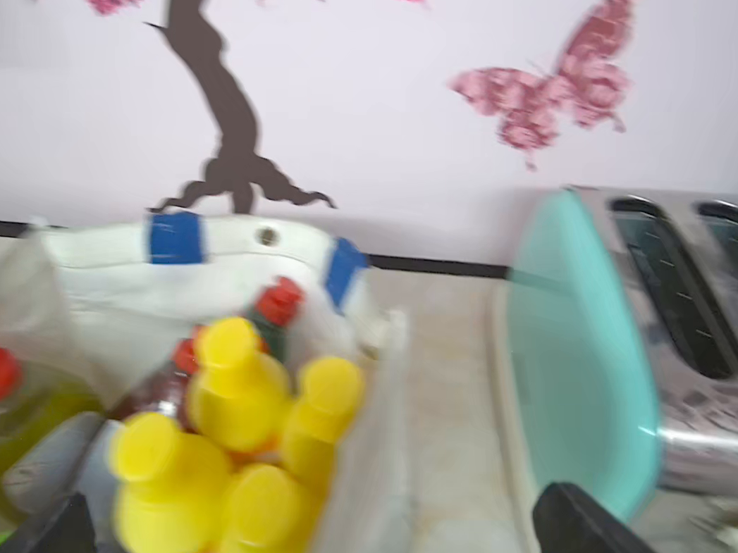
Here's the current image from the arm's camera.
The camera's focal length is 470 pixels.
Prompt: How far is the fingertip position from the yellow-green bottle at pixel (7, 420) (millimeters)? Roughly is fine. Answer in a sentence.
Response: The Euclidean distance from the gripper fingertips to the yellow-green bottle at pixel (7, 420) is 287 mm.

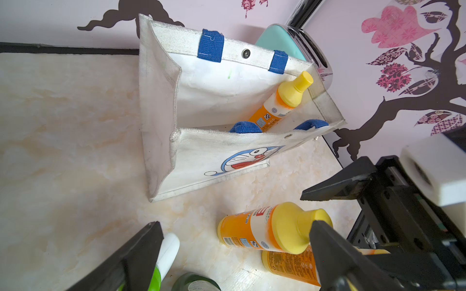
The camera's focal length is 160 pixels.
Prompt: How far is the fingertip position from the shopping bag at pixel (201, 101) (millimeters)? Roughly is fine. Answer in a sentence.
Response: The Euclidean distance from the gripper fingertips to the shopping bag at pixel (201, 101) is 264 mm.

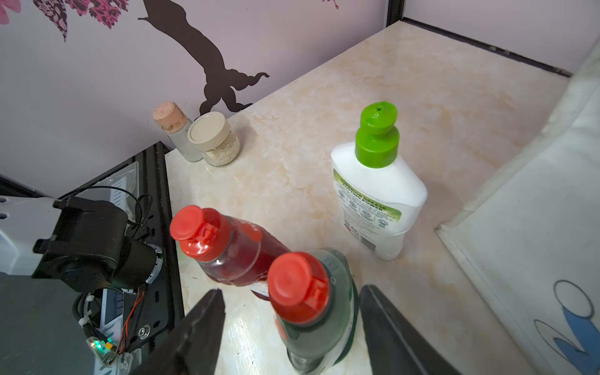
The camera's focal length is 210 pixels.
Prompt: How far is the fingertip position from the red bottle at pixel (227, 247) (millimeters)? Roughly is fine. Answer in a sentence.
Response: The Euclidean distance from the gripper fingertips to the red bottle at pixel (227, 247) is 60 mm.

